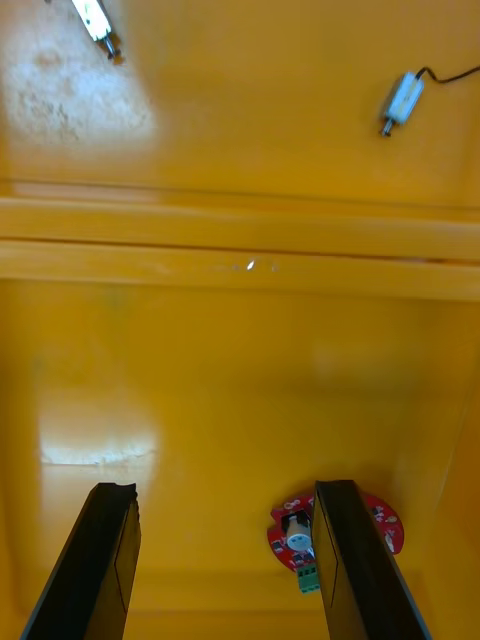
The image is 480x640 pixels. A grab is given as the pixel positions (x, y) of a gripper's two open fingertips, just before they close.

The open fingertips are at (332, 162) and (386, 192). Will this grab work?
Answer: No

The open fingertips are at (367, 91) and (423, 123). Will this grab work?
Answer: Yes

